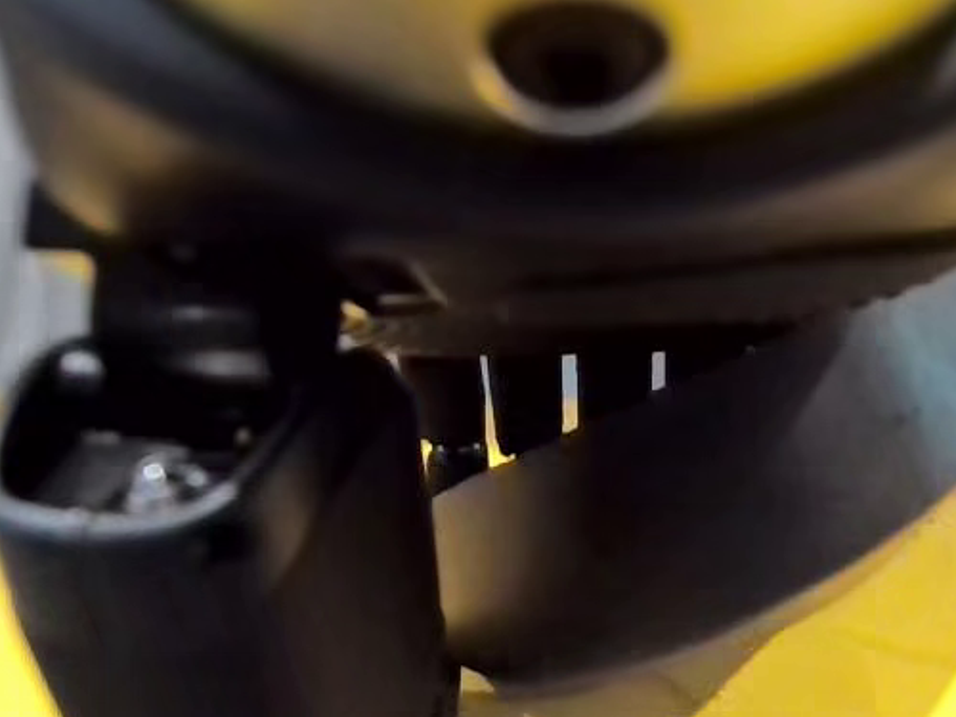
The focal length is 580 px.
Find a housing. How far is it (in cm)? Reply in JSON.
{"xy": [738, 496], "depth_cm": 7.4}
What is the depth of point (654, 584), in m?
0.077
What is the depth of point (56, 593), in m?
0.043
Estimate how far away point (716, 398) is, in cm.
7.3
